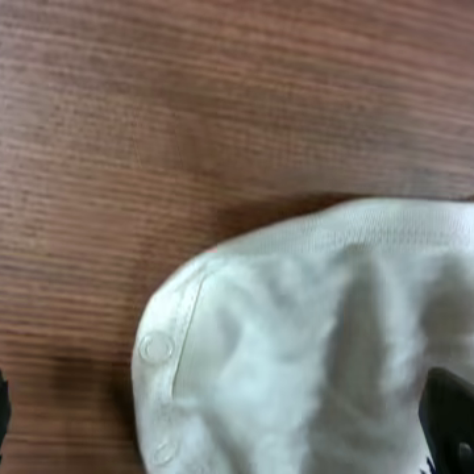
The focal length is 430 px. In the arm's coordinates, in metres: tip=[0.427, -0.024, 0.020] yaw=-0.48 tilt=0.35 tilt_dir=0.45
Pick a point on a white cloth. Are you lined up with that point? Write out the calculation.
White cloth: pixel (300, 327)
Spot straight below the gripper: (194, 338)
Gap right in the picture ~ 0.034 m
Gap up in the picture ~ 0.000 m
Picture right, in the arm's axes = (cos(yaw), sin(yaw)) = (cos(-0.48), sin(-0.48)) = (0.887, -0.462)
Picture up, in the arm's axes = (-sin(yaw), cos(yaw)) = (0.462, 0.887)
Move = gap right * picture right + gap up * picture up = 0.034 * (0.887, -0.462) + 0.000 * (0.462, 0.887) = (0.030, -0.016) m
New position = tip + move = (0.427, -0.024) + (0.030, -0.016) = (0.457, -0.040) m
Distance to move = sqrt(0.030**2 + (-0.016)**2) = 0.034 m
Lined up (within 0.02 m)? 0.034 >= 0.02, so no
